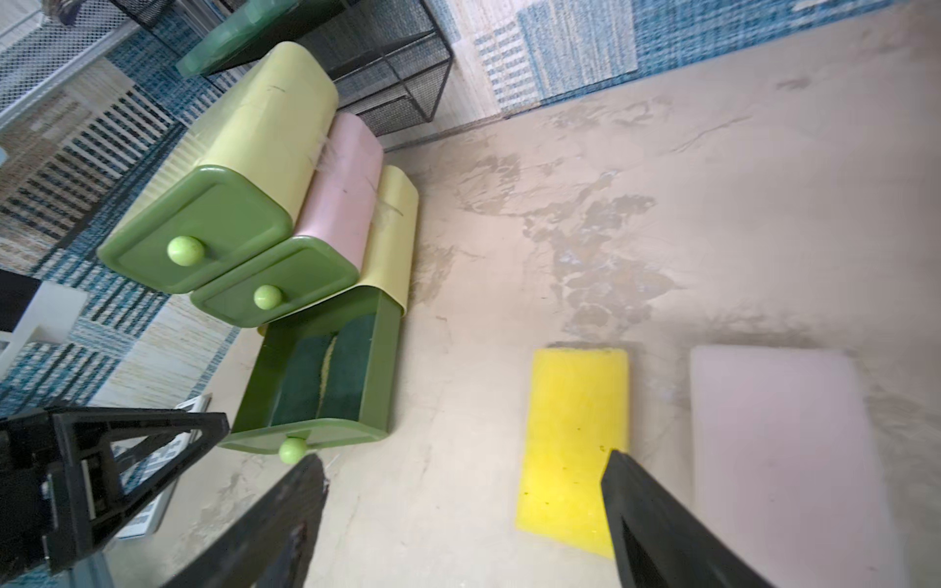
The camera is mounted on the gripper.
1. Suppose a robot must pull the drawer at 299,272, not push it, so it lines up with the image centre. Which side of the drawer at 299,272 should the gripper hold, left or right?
right
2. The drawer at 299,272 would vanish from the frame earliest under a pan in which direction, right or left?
right
